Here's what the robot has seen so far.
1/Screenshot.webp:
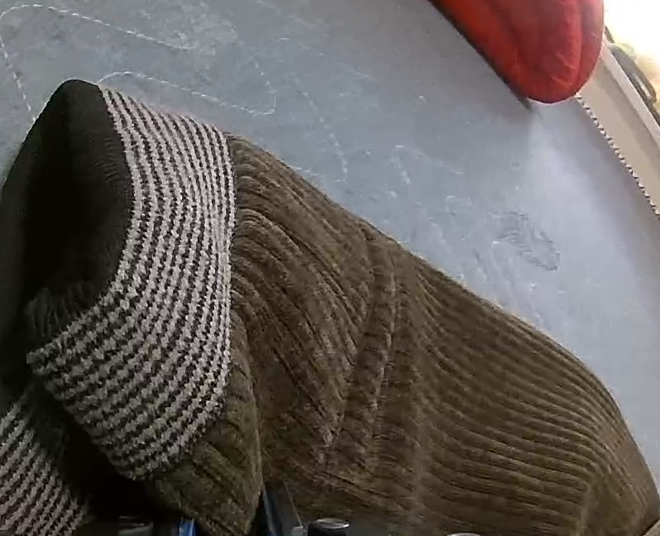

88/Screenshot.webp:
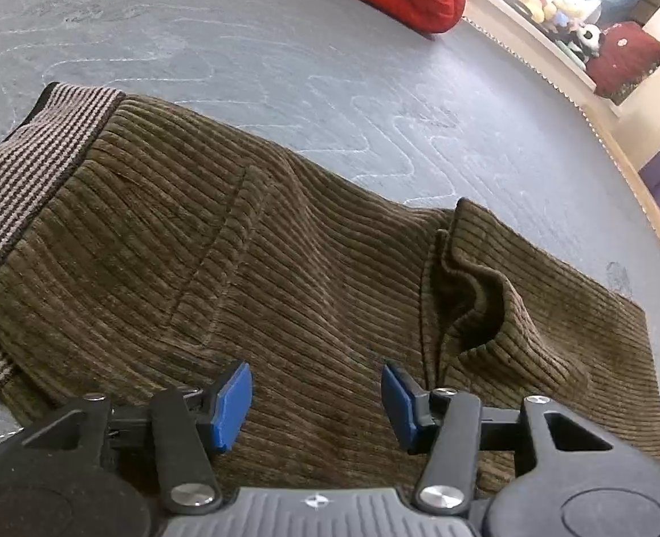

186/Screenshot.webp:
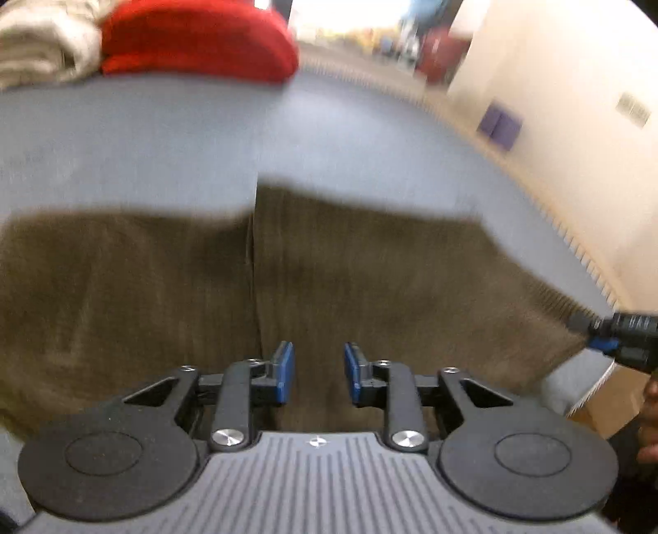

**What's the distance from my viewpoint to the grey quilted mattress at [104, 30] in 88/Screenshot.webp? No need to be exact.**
I'd estimate 14 in.

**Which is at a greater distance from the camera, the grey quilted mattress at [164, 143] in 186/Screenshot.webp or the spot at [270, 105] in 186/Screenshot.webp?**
That would be the spot at [270, 105] in 186/Screenshot.webp.

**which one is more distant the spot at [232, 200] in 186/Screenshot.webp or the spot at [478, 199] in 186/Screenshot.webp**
I think the spot at [478, 199] in 186/Screenshot.webp.

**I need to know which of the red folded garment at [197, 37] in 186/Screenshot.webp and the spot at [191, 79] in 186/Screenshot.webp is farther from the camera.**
The spot at [191, 79] in 186/Screenshot.webp sits farther back.

